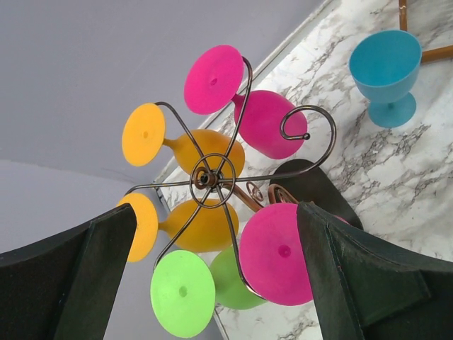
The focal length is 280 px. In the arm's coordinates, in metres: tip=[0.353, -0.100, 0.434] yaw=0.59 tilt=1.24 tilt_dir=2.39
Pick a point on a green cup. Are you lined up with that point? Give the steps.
Green cup: pixel (233, 294)
Spot straight below the gripper: (278, 223)
Gap right in the picture ≈ -0.090 m
Gap up in the picture ≈ -0.064 m
Picture right, in the arm's axes = (cos(yaw), sin(yaw)) = (cos(0.59), sin(0.59)) = (0.831, 0.556)
Picture up, in the arm's axes = (-sin(yaw), cos(yaw)) = (-0.556, 0.831)
Move = gap right × picture right + gap up × picture up = -0.090 × (0.831, 0.556) + (-0.064) × (-0.556, 0.831) = (-0.039, -0.103) m
Goal = tip + move = (0.353, -0.100) + (-0.039, -0.103) = (0.314, -0.203) m
Length of the move = √((-0.039)² + (-0.103)²) = 0.110 m
Lined up (within 0.02 m)? 0.110 ≥ 0.02, so no
